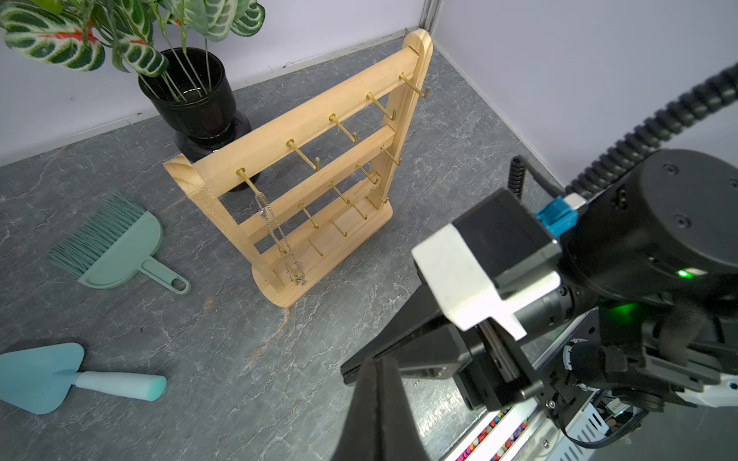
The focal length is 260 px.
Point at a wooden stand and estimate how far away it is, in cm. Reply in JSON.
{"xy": [265, 146], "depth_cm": 17.9}
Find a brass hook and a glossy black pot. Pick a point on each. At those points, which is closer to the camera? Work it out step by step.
Brass hook: at (411, 85), depth: about 24.4 cm
Glossy black pot: at (208, 123), depth: about 32.7 cm
Depths: 24.4 < 32.7
Answer: brass hook
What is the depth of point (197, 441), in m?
0.32
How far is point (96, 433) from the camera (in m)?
0.31
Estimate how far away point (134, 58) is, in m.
0.24
